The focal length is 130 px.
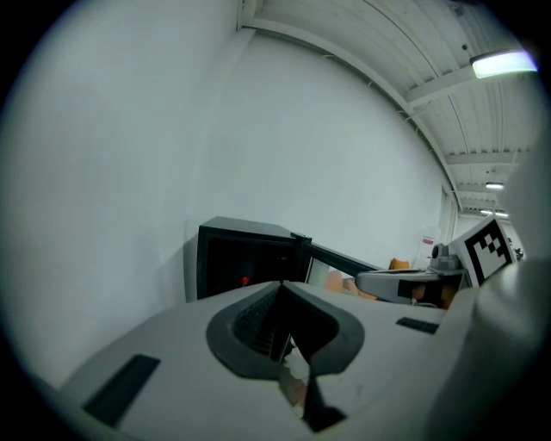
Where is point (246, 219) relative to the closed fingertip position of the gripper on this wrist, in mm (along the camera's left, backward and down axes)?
(183, -628, -53)

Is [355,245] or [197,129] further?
[355,245]

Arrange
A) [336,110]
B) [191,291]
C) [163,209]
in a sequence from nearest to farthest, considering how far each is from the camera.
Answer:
[163,209] → [191,291] → [336,110]

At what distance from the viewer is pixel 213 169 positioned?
2.138 feet

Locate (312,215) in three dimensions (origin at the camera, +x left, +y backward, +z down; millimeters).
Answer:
(-239, -845, -23)

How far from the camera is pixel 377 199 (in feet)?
3.275

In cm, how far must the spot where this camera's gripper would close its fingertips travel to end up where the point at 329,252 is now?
29.3

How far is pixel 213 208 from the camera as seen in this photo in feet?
2.228

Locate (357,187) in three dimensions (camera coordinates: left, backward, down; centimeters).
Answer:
(-64.5, -92.8, -25.5)

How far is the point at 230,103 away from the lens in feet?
2.039

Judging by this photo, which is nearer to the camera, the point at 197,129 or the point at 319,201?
the point at 197,129

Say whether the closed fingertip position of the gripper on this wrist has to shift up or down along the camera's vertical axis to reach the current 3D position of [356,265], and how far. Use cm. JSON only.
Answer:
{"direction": "down", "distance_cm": 6.2}

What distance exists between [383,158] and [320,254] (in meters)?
1.306

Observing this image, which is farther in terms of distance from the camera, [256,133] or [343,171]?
[343,171]

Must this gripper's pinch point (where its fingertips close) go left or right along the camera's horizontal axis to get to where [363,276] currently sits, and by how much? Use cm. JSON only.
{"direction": "right", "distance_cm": 11.1}

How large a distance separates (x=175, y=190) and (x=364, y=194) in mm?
1320

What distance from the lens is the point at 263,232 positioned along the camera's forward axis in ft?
1.574

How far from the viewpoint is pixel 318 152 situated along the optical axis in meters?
0.820

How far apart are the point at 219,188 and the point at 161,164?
0.321m

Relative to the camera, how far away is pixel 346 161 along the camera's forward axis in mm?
885

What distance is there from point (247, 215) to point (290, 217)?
0.264 metres

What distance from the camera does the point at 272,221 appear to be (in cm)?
78.1

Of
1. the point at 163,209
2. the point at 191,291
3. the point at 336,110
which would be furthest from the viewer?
the point at 336,110

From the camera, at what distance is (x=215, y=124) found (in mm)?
617

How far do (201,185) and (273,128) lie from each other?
554 mm

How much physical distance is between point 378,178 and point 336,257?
111.7 cm

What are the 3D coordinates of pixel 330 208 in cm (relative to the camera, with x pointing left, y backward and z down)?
(-37.4, -87.5, -7.3)
